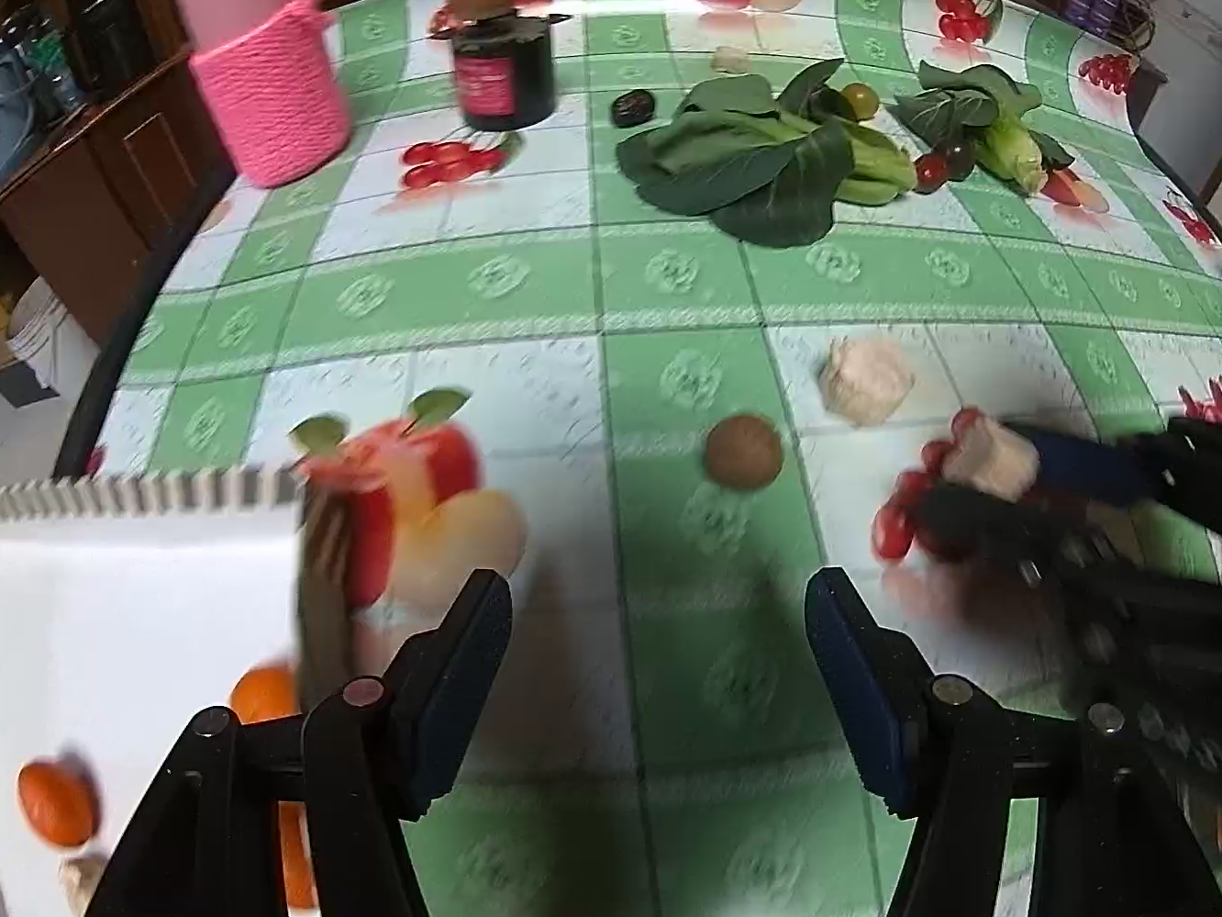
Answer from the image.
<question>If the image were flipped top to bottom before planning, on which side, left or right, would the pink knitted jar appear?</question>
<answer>left</answer>
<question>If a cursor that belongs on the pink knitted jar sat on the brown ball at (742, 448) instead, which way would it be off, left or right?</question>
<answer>right</answer>
